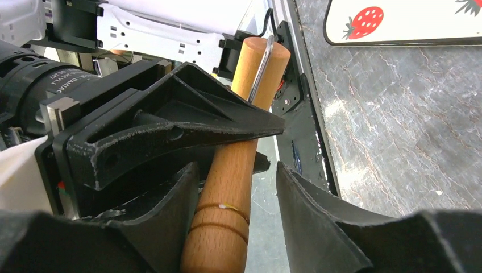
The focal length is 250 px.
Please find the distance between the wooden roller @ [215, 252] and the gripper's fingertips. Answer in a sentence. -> From the fingertips, the distance to the wooden roller @ [215, 252] comes to 2.4 in.
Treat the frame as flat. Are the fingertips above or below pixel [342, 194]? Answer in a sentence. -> The fingertips appear above pixel [342, 194] in the frame.
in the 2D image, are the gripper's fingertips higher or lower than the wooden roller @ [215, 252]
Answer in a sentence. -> In the 2D image, the gripper's fingertips appear higher than the wooden roller @ [215, 252].
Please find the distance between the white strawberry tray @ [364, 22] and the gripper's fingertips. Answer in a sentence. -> From the fingertips, the distance to the white strawberry tray @ [364, 22] comes to 11.9 in.
